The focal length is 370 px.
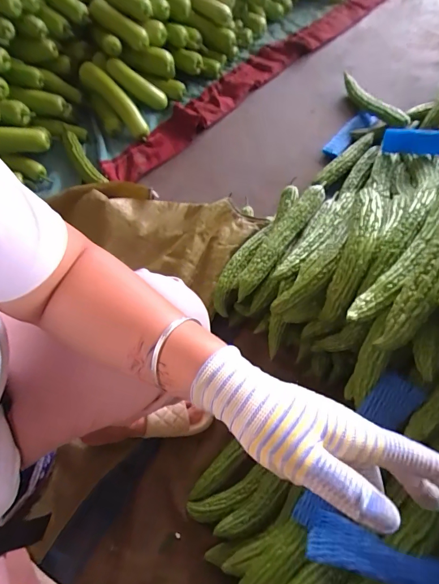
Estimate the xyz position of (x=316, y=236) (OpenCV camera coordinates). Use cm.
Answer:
(17.9, -10.2, 68.1)

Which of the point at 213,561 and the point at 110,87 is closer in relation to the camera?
the point at 213,561

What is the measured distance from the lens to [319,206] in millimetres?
788

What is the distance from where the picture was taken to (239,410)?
0.250m

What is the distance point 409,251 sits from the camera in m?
0.513

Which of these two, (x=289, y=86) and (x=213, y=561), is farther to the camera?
(x=289, y=86)

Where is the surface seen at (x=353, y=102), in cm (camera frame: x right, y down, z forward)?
(41.7, -58.9, 114.3)

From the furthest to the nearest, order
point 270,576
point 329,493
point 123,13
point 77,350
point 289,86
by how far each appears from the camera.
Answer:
point 289,86, point 123,13, point 270,576, point 77,350, point 329,493

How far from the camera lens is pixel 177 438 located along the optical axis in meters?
0.702

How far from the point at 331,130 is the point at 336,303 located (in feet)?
2.495

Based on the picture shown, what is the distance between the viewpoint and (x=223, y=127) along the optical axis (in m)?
1.094

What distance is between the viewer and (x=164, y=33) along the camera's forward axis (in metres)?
1.079

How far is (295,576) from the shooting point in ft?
1.565

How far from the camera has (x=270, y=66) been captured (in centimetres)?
122.0

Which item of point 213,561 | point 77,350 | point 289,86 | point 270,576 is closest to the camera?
point 77,350

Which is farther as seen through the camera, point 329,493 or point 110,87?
point 110,87

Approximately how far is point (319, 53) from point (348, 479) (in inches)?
56.29

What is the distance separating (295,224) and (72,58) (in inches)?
33.91

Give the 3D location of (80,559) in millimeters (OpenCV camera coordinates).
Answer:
(-237, 456, 634)

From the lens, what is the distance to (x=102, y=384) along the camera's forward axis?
43.1cm

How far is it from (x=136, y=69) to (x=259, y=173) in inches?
19.19

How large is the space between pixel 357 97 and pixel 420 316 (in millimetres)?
938

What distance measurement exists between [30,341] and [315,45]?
1.407 metres
